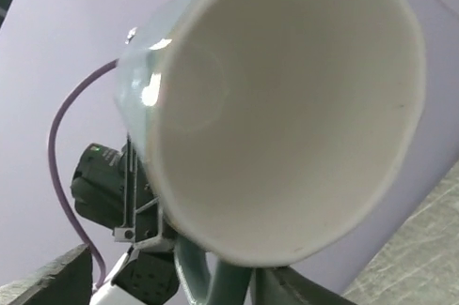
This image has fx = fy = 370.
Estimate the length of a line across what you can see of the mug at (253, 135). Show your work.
Real size ≈ 8.1 cm
Edges: (147, 174), (425, 74)
Size in pixels = √((425 - 147)² + (174 - 74)²) = 295 px
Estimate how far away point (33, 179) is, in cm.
78.4
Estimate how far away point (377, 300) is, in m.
0.680
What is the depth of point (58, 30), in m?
0.709
